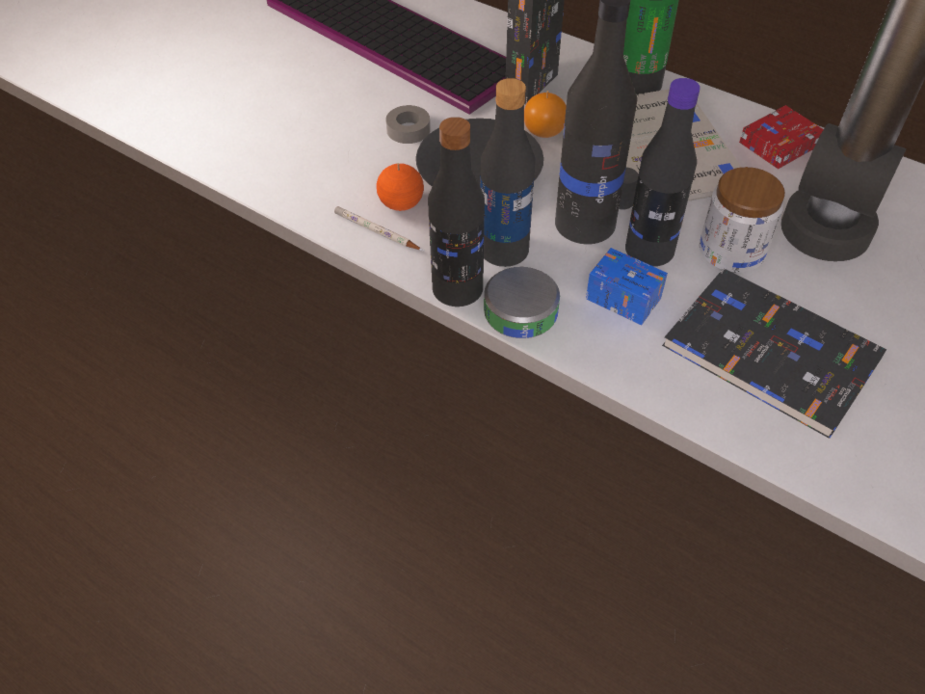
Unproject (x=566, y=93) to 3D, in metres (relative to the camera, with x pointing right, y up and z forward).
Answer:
(0.149, 0.366, 1.289)

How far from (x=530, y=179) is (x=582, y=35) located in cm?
165.4

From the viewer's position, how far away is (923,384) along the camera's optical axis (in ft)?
3.14

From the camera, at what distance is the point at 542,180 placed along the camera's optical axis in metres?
1.17

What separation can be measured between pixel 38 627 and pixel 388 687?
571mm

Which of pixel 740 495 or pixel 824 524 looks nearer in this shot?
pixel 824 524

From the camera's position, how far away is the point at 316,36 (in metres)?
1.39

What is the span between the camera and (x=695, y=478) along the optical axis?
158.5 cm

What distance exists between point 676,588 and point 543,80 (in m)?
0.83

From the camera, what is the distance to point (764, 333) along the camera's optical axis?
0.98 m

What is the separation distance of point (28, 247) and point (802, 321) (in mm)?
1658

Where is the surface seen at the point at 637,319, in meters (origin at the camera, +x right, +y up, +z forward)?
(0.197, 0.031, 1.009)

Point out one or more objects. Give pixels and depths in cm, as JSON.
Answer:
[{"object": "box", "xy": [625, 285], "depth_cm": 99.1}, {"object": "keyboard", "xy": [406, 46], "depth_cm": 133.9}]

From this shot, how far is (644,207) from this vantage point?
3.315ft

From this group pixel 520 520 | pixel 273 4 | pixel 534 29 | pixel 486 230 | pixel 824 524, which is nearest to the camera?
pixel 824 524

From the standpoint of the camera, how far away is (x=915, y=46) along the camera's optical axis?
90.0cm

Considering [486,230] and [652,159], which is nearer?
[652,159]

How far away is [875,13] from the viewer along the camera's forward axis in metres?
2.53
